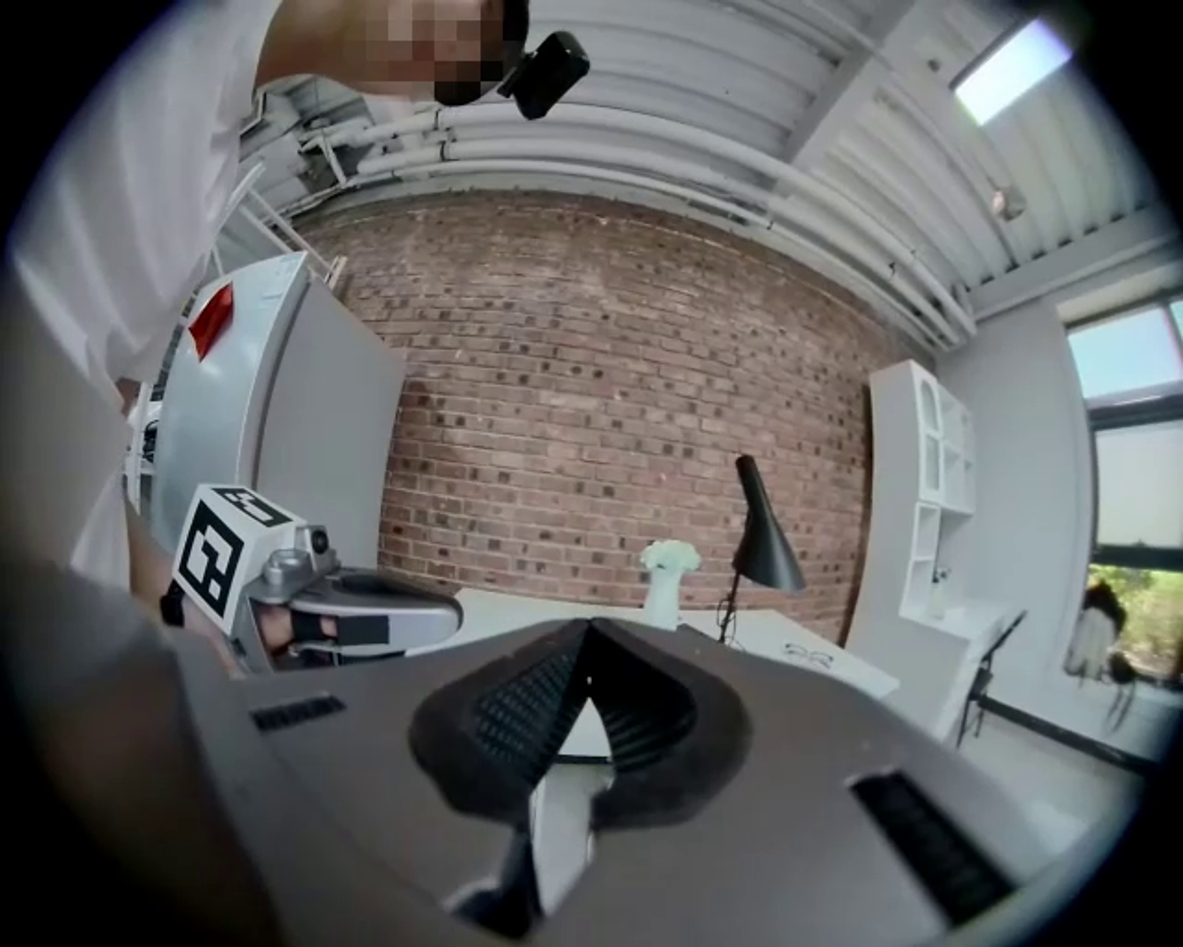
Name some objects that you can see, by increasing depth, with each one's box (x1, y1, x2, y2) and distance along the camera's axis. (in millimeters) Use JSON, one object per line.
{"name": "black desk lamp", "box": [719, 455, 806, 642], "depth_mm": 460}
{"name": "white vase", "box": [643, 568, 684, 631], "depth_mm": 617}

